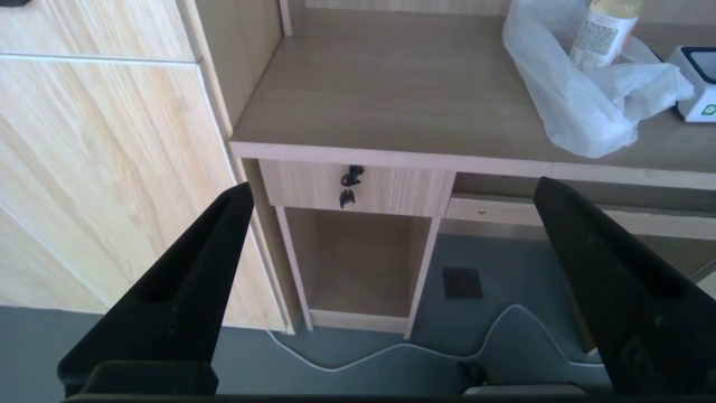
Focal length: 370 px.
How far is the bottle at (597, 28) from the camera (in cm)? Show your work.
Physical size ≈ 5.9 cm
Opposite edges: (583, 22), (623, 40)
Apparent size = √((623 - 583)² + (40 - 22)²) = 44 px
Distance = focal length × physical size / apparent size = 370 × 5.9 / 44 = 49.6 cm
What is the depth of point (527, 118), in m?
0.547
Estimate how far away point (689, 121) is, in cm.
54.3
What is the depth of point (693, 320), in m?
0.073
